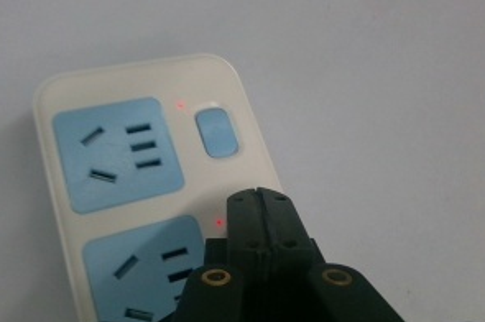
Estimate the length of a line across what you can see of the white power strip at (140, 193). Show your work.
Physical size ≈ 7.0 cm
Endpoints: (56, 212), (272, 165)
Apparent size = sqrt((272 - 56)^2 + (212 - 165)^2) = 221 px
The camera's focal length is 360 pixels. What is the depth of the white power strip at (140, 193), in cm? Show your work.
Depth = focal length * physical size / apparent size = 360 * 7.0 / 221 = 11.4 cm
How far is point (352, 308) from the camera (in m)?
0.063
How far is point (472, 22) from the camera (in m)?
0.208
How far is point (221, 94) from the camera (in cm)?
12.6
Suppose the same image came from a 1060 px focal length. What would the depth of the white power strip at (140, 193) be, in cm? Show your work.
Depth = focal length * physical size / apparent size = 1060 * 7.0 / 221 = 33.6 cm
